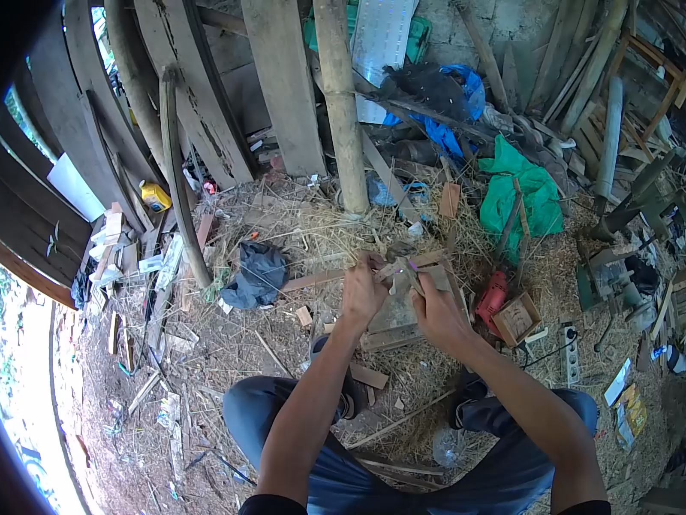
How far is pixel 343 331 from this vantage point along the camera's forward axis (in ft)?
1.230

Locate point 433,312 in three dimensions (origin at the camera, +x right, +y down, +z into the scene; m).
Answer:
(0.126, 0.077, 0.348)

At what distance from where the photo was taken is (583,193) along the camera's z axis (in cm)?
81.4

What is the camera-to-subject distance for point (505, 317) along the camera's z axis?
644 mm

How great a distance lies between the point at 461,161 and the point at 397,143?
275 mm

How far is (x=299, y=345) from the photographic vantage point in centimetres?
78.2

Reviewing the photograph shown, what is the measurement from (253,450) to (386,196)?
0.799 metres

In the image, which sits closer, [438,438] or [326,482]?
[326,482]

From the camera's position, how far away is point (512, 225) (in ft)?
2.367

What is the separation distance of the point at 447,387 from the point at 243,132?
121.5 centimetres

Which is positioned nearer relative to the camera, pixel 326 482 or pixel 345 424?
pixel 326 482

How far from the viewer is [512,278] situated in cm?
71.0

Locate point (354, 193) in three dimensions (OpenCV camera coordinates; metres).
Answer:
(0.032, -0.201, 0.820)

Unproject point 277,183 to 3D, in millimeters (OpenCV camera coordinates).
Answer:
(-278, -305, 1053)

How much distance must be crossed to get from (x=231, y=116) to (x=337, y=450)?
110.6cm

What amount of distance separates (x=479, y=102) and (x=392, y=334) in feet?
3.160

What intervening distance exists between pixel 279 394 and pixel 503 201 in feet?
2.622

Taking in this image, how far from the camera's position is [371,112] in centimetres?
98.9

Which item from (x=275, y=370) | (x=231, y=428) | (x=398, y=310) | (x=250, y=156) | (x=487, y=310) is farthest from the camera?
(x=250, y=156)

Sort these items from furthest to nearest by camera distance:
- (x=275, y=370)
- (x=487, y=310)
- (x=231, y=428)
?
(x=275, y=370)
(x=487, y=310)
(x=231, y=428)

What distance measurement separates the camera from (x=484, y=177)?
2.600 feet

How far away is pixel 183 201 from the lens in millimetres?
749

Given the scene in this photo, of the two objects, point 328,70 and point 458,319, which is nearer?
point 458,319
